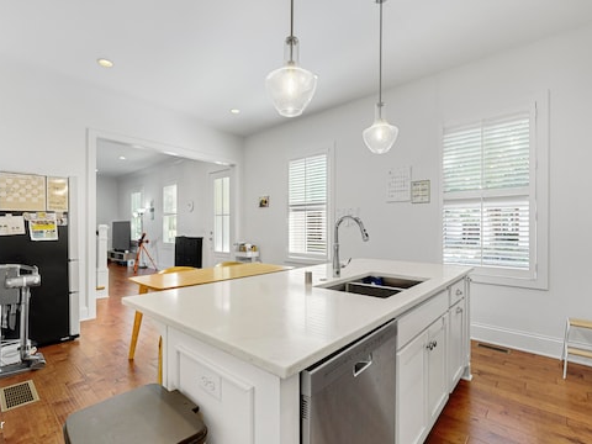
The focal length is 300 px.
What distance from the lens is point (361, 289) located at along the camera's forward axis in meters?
1.95

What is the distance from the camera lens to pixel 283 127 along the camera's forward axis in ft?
16.3

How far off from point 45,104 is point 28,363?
2.68m

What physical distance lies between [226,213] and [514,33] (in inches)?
189

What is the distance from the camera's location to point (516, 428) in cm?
183

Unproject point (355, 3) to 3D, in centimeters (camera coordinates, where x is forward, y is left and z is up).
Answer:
(230, -44, 164)

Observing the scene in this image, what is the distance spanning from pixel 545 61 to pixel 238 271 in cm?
333

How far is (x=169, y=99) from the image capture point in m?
3.98

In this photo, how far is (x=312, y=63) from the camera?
3159 millimetres

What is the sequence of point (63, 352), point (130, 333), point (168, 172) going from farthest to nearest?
point (168, 172)
point (130, 333)
point (63, 352)

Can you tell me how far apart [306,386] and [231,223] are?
16.7 feet

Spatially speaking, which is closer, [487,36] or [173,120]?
[487,36]

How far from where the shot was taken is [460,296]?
2195mm

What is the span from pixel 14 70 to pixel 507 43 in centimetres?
491

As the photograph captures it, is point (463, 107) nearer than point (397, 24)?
No

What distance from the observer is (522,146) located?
296cm

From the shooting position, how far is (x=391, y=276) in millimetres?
2145

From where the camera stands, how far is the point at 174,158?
7267 millimetres

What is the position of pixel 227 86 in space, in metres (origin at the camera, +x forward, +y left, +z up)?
(3.66, 0.85, 1.65)

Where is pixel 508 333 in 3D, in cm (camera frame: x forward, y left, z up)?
(302, -203, -107)

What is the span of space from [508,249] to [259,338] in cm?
302

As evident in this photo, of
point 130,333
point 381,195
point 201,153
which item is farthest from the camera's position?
point 201,153

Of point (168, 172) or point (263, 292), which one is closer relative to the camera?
point (263, 292)
